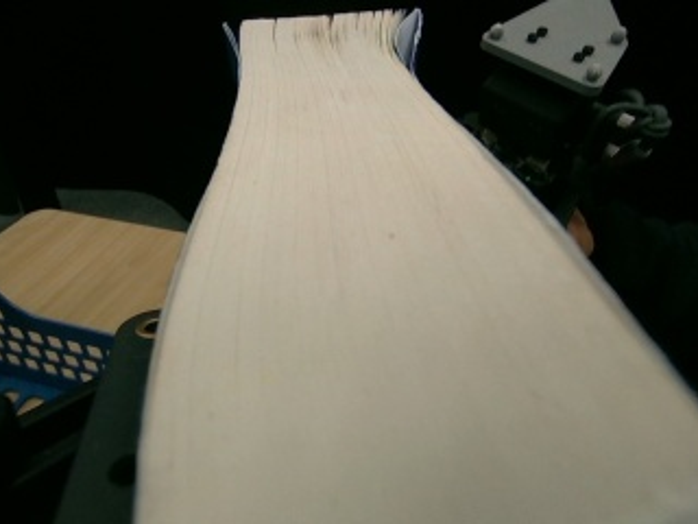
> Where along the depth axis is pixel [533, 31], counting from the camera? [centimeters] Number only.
22.4
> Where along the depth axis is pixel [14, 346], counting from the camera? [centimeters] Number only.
36.0
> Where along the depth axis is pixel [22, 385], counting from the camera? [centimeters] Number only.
36.8
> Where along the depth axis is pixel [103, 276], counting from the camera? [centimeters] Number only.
50.3
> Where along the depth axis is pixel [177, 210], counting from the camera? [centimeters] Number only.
145.2
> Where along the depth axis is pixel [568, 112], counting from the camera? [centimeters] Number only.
21.6
